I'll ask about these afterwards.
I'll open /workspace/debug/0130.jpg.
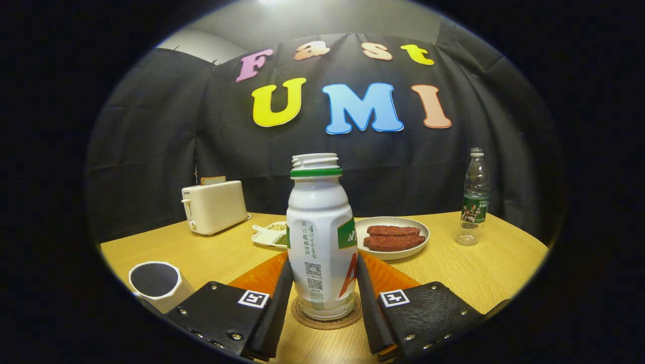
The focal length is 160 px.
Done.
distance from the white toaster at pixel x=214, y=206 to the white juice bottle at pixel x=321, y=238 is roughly forty-six centimetres
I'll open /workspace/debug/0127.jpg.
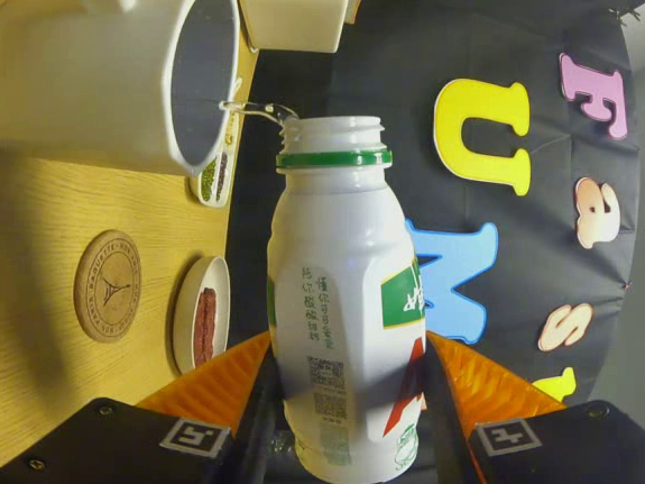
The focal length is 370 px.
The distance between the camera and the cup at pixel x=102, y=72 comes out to eight centimetres.
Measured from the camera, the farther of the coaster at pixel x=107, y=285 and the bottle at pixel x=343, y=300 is the coaster.
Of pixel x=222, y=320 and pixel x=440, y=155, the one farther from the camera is pixel x=440, y=155.
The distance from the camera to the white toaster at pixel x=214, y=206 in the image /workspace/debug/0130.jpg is forty-two centimetres.
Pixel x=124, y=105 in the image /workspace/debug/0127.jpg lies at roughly nine centimetres from the camera.
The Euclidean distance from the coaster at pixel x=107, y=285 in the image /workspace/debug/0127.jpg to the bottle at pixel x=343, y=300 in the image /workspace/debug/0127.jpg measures eighteen centimetres.
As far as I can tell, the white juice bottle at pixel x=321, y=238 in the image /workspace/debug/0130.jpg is ten centimetres from the camera.
